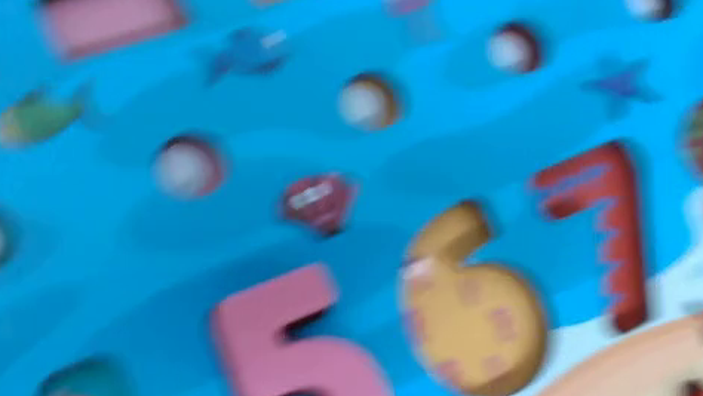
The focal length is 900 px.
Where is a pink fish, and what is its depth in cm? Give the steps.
Position in the image: (319, 199)
Edges: (290, 186), (348, 212)
Apparent size = √((348 − 290)² + (212 − 186)²) = 64 px
Real size ≈ 1.2 cm
Depth = focal length × real size ÷ apparent size = 900 × 1.2 ÷ 64 = 16.9 cm
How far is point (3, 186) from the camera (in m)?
0.158
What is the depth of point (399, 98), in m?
0.187
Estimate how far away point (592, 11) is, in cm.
20.7
